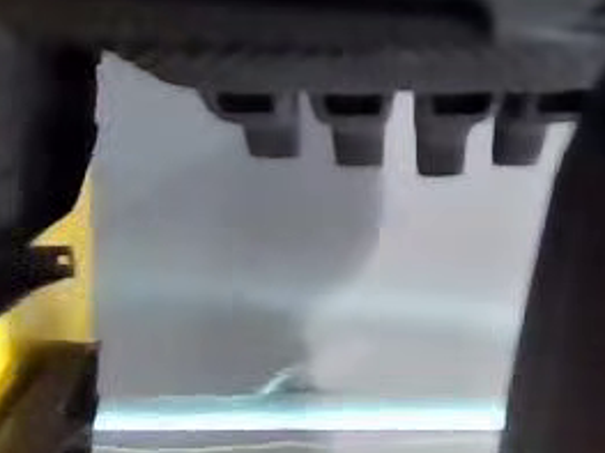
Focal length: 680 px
Query: What is the depth value of pixel (557,251)?
1) 105mm 2) 59mm
Result: 2)
Query: Estimate depth: pixel (569,97).
1) 90mm 2) 136mm
Result: 1)
Query: Hey, which is nearer the camera, pixel (249,421) or pixel (546,440)?
1) pixel (249,421) 2) pixel (546,440)
Result: 2)
Query: How distant is pixel (557,274) from pixel (557,251)? No need to be exact.
Result: 2mm
